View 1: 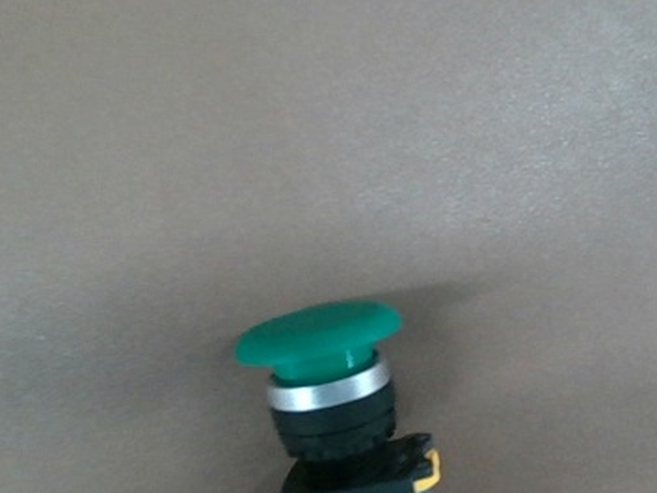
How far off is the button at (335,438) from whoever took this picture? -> Approximately 16.7 cm.
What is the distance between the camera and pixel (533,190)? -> Somewhere near 17.8 cm.
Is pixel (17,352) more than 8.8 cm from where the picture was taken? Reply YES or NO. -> YES.
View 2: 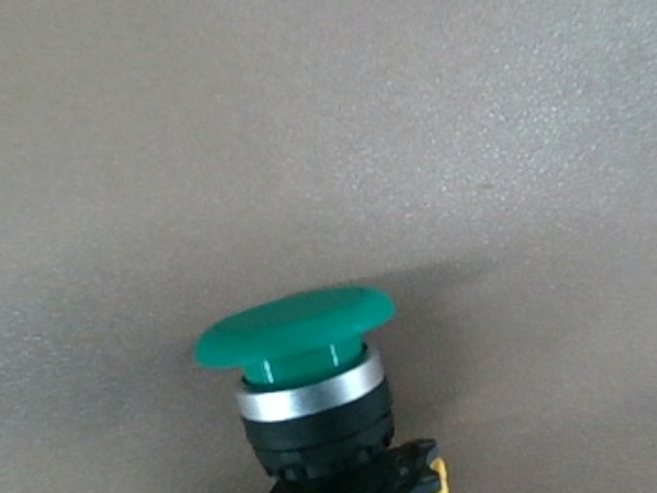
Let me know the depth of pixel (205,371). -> That's 16.2 cm.
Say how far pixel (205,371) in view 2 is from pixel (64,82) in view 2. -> 6.7 cm or so.
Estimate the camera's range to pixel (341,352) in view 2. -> The depth is 13.8 cm.
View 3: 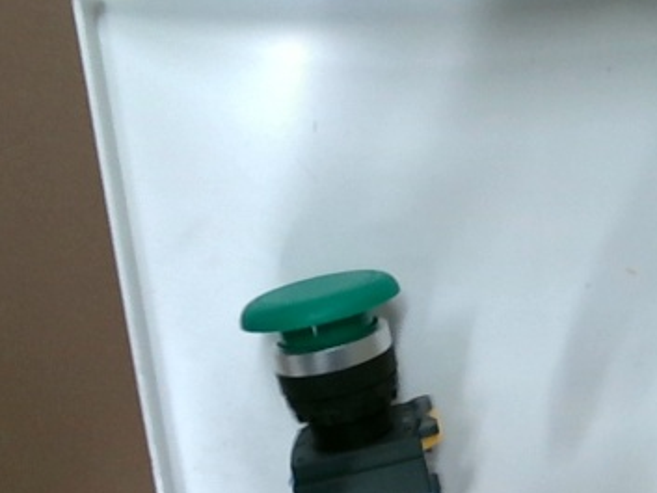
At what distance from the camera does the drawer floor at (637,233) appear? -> The camera is 23.7 cm from the drawer floor at (637,233).
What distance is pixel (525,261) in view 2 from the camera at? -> About 15.2 cm.
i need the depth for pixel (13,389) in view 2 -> About 16.7 cm from the camera.
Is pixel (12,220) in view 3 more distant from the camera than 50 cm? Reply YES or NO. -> NO.
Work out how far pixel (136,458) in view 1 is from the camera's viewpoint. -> I'd estimate 19.6 cm.
